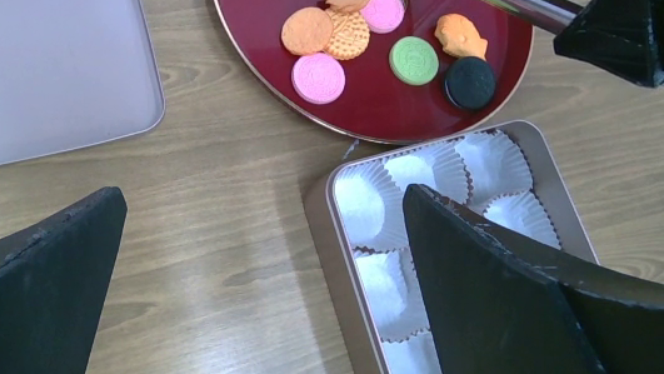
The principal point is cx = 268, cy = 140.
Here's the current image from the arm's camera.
Estimate the offset from the camera to the pink cookie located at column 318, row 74 in inches, expressed along x right, y down, z forward.
(1.6, -2.1, 15.6)
